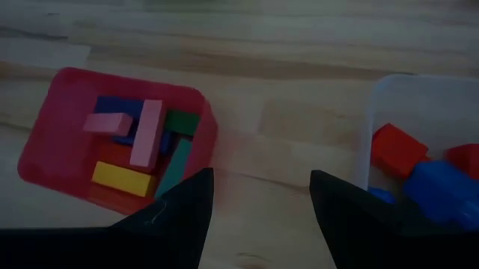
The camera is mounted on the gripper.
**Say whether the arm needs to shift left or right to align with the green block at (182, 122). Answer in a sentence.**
Horizontally, the green block at (182, 122) is offset from the gripper to the left.

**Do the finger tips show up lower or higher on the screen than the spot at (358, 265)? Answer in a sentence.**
In the 2D image, the finger tips appear higher than the spot at (358, 265).

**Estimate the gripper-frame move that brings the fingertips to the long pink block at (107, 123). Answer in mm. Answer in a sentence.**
Using the gripper's own axes, the move from the fingertips to the long pink block at (107, 123) is 167 mm left, 29 mm down and 171 mm forward.

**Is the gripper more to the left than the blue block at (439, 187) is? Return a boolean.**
true

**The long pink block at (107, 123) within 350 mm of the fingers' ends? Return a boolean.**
true

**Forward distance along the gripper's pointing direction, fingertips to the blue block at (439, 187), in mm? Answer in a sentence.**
Only counting the approach direction, the blue block at (439, 187) is forward of the fingertip plane by 63 mm.

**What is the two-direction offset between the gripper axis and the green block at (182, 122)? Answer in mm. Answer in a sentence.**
To center the green block at (182, 122) on the tool axis, the gripper moves 78 mm left and 26 mm down.

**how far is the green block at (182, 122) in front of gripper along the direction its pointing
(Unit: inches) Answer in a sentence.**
The remaining forward travel before the fingers are even with the green block at (182, 122) is 6.5 in.

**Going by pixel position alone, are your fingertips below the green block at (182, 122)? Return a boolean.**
True.

